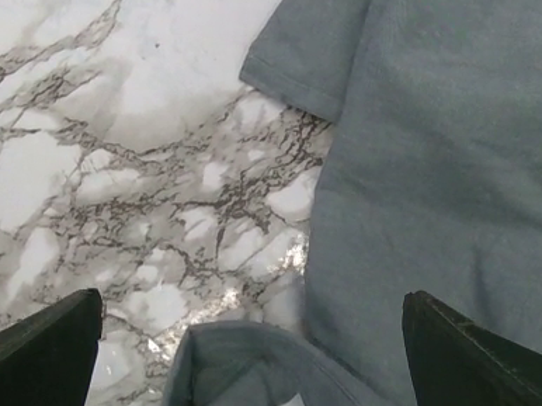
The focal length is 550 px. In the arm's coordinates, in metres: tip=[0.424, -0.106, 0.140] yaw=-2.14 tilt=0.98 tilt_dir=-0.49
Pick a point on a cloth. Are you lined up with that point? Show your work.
Cloth: at (504, 52)
Spot straight below the gripper: (288, 296)
Gap right in the image: about 0.093 m
Gap up in the image: about 0.100 m
Image right, in the arm's axes = (cos(yaw), sin(yaw)) = (cos(-2.14), sin(-2.14)) = (-0.539, -0.842)
Image up, in the arm's axes = (-sin(yaw), cos(yaw)) = (0.842, -0.539)
Move = gap right * image right + gap up * image up = 0.093 * (-0.539, -0.842) + 0.100 * (0.842, -0.539) = (0.034, -0.132) m
Target = tip + move = (0.424, -0.106) + (0.034, -0.132) = (0.458, -0.238) m
Distance to move = sqrt(0.034^2 + (-0.132)^2) = 0.136 m
Lined up (within 0.02 m)? 0.136 >= 0.02, so no
